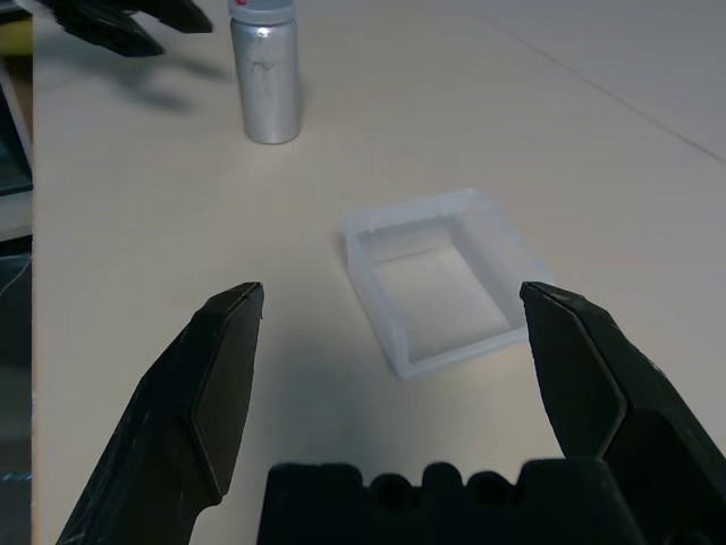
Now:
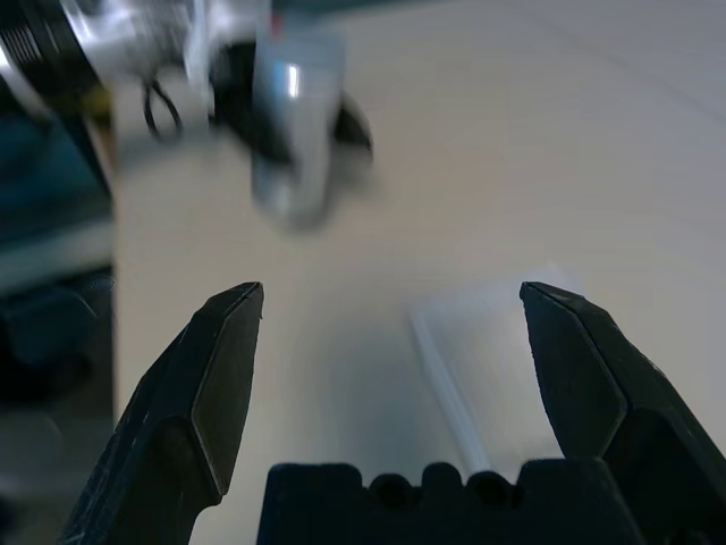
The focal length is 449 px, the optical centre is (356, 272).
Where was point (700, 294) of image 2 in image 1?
[587, 229]
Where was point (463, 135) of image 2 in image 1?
[387, 95]
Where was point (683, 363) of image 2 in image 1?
[570, 282]
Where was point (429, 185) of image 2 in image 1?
[352, 135]
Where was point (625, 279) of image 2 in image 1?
[526, 216]
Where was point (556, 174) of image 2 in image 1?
[470, 131]
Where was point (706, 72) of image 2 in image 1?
[600, 59]
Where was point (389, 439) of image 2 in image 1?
[304, 346]
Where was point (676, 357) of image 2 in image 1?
[565, 276]
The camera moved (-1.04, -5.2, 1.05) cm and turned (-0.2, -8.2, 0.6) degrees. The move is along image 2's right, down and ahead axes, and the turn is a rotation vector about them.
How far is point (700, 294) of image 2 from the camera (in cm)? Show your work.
Same point in image 1: (587, 229)
Lens distortion: small
Without the rotation = (587, 229) rotated by (0.2, 8.2, -0.6) degrees = (675, 220)
Disparity in y = 220 - 294 = -74 px
Pixels from centre = 220 - 272 = -52 px
Depth = (focal length * move down - pixels from centre * move ahead) / disparity = (449 * (-5.2) - (-52) * 1.05) / (-74) = (-2334.8 - (-54.6)) / (-74) = -2280.2 / (-74) = 30.8 cm
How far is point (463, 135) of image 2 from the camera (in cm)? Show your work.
Same point in image 1: (387, 95)
Lens distortion: small
Without the rotation = (387, 95) rotated by (0.2, 8.2, -0.6) degrees = (451, 89)
Disparity in y = 89 - 135 = -46 px
Pixels from centre = 89 - 272 = -183 px
Depth = (focal length * move down - pixels from centre * move ahead) / disparity = (449 * (-5.2) - (-183) * 1.05) / (-46) = (-2334.8 - (-192.15)) / (-46) = -2142.65 / (-46) = 46.6 cm
